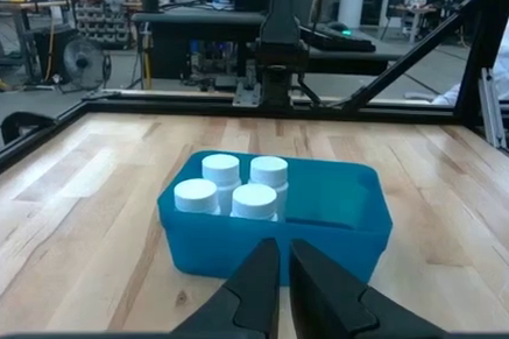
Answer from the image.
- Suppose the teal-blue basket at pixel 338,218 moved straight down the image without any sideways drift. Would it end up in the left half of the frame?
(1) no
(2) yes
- 1
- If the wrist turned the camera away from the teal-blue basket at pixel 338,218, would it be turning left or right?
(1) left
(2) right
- 1
